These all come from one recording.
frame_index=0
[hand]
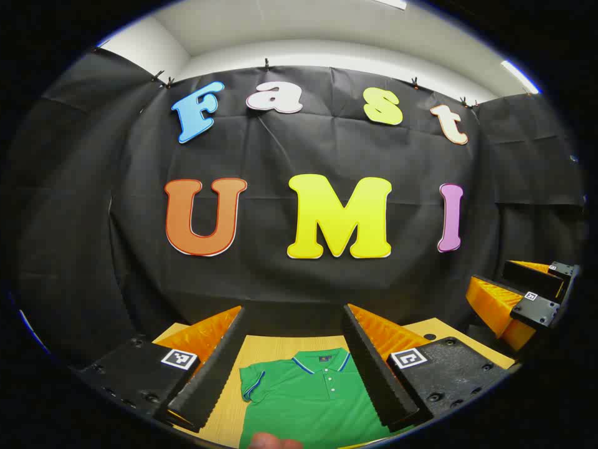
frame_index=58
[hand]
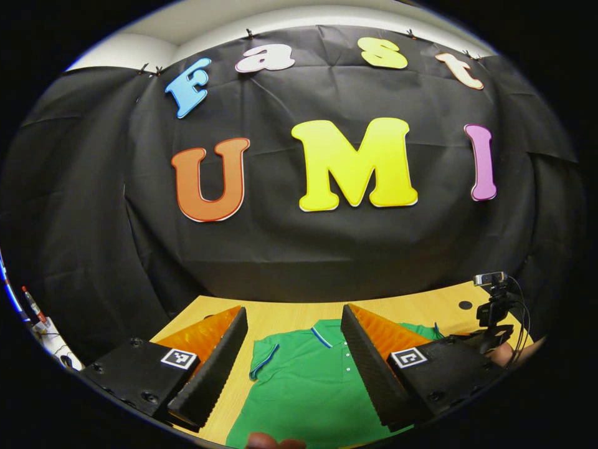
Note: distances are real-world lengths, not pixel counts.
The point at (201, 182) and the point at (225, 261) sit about 30 cm from each other.
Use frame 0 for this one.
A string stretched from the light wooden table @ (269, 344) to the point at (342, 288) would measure 31 cm.
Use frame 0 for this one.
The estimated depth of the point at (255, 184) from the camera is 59 cm.
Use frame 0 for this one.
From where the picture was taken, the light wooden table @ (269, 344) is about 51 cm away.
